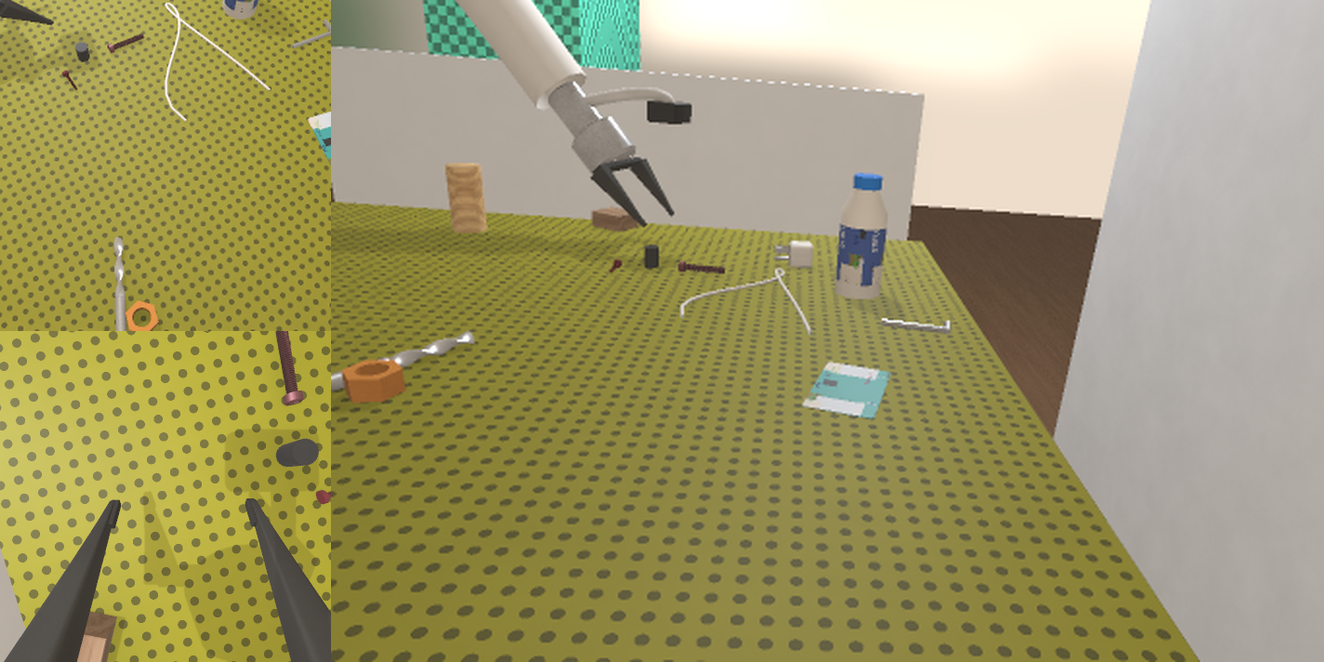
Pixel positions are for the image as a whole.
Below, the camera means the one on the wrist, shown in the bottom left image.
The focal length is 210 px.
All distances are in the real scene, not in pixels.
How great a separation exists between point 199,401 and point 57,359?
0.104 m

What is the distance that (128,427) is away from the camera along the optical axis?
0.494ft

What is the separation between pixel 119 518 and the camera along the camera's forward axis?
0.517 ft

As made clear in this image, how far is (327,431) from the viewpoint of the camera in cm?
13.8

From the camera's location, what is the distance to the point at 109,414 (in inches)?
5.93

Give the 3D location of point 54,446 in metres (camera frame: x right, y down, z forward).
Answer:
(-0.077, -0.036, 0.156)

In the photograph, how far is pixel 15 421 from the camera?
0.157 meters

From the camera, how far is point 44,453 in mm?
157

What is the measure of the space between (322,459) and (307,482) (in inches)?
0.82

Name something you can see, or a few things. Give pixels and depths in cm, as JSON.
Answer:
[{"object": "cap", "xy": [298, 453], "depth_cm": 12.0}, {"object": "bolt", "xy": [326, 497], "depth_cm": 13.4}]

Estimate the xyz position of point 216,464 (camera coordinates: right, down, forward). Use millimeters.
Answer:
(37, -24, 148)

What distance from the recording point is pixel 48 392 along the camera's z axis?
6.01 inches

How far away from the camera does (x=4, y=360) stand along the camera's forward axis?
15.3 centimetres
